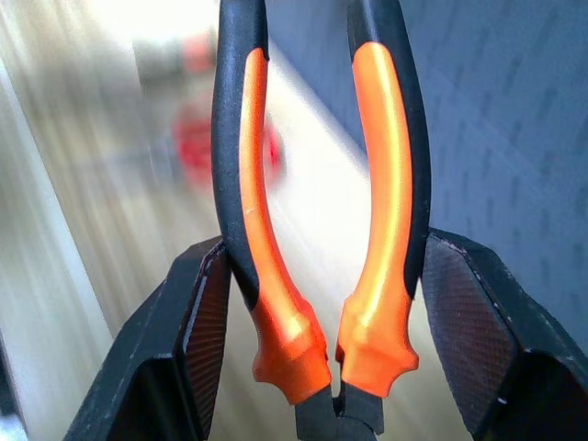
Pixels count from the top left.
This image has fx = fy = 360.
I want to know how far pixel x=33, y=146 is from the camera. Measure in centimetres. roughly 29.4 centimeters
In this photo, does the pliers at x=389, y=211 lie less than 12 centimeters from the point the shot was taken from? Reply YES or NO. YES
